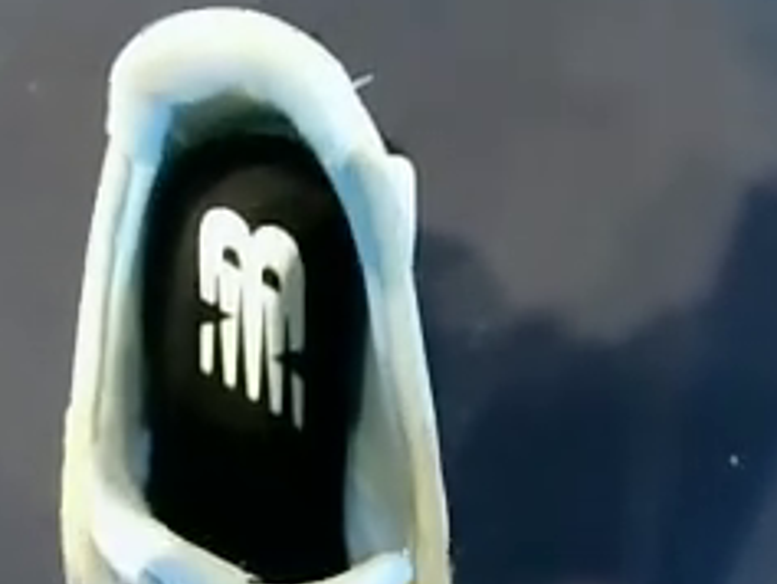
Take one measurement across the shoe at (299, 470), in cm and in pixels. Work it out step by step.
Real size ≈ 8.0 cm
Endpoints: (63, 470), (437, 470)
Apparent size = 437 - 63 = 374 px
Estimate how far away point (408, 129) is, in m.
0.23
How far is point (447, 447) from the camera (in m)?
0.23
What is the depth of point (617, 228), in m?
0.23
